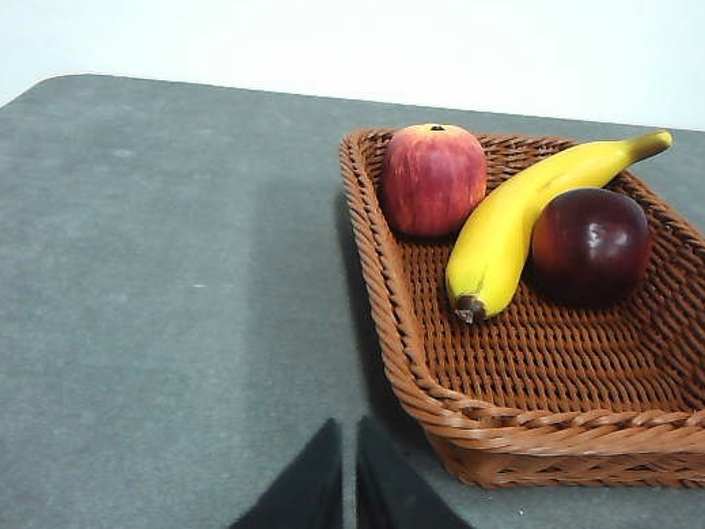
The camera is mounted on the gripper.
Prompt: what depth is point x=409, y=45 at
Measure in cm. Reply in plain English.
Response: 68.7 centimeters or so.

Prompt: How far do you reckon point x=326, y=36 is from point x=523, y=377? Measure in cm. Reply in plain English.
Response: The distance is about 49.2 centimeters.

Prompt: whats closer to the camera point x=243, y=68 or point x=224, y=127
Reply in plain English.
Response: Point x=224, y=127 is nearer the lens.

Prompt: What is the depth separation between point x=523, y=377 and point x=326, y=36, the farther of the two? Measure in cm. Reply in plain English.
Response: Approximately 37.1 centimeters.

